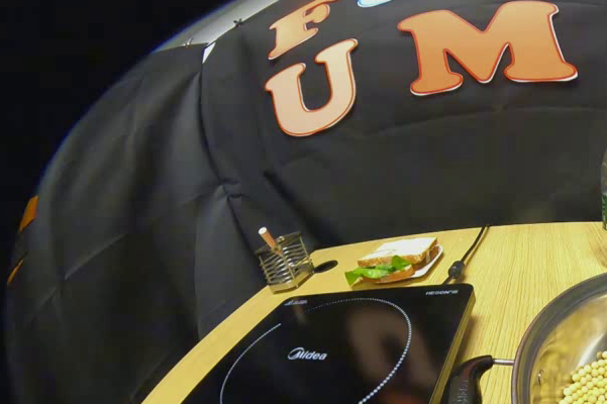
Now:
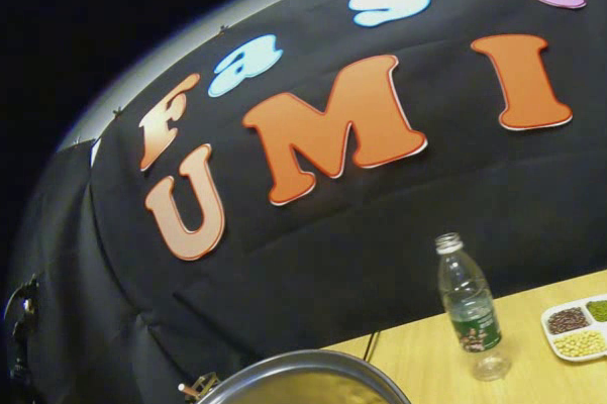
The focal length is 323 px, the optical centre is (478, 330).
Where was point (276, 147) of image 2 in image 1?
[429, 49]
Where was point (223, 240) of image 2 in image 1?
[345, 120]
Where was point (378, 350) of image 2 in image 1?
[489, 241]
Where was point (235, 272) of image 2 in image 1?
[348, 151]
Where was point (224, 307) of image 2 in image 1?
[320, 188]
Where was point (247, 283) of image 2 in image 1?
[357, 165]
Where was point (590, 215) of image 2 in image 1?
out of view
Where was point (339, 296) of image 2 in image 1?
[455, 192]
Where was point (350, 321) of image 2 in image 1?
[455, 216]
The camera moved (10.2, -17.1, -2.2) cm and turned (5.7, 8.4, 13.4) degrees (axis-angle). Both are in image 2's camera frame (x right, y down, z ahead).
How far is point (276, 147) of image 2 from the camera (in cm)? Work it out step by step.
Match in image 1: (429, 49)
Lens distortion: too large to triangulate
Depth: about 49.1 cm
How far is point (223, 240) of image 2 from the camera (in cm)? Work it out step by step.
Match in image 1: (345, 120)
Lens distortion: too large to triangulate
Depth: about 58.9 cm
